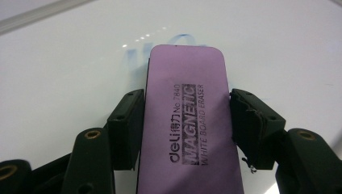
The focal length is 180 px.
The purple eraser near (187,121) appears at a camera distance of 8.6 cm.
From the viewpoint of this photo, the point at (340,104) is 14.1 cm away.
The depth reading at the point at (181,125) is 8.5 cm.
